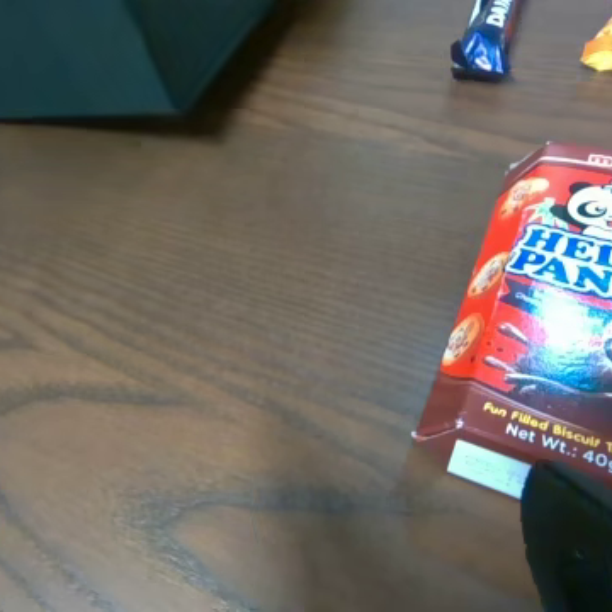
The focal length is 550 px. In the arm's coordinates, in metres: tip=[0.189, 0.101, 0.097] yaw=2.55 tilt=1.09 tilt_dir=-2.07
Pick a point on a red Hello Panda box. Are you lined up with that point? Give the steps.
Red Hello Panda box: pixel (590, 323)
Spot straight below the gripper: (300, 609)
Error right in the picture ~ 0.101 m
Error up in the picture ~ 0.074 m
Picture right, in the arm's axes = (cos(yaw), sin(yaw)) = (cos(2.55), sin(2.55)) = (-0.830, 0.558)
Picture up, in the arm's axes = (-sin(yaw), cos(yaw)) = (-0.558, -0.830)
Move = error right * picture right + error up * picture up = 0.101 * (-0.830, 0.558) + 0.074 * (-0.558, -0.830) = (-0.125, -0.005) m
New position = tip + move = (0.189, 0.101) + (-0.125, -0.005) = (0.064, 0.096) m
Distance to move = sqrt((-0.125)**2 + (-0.005)**2) = 0.125 m
Lined up (within 0.02 m)? 0.125 >= 0.02, so no
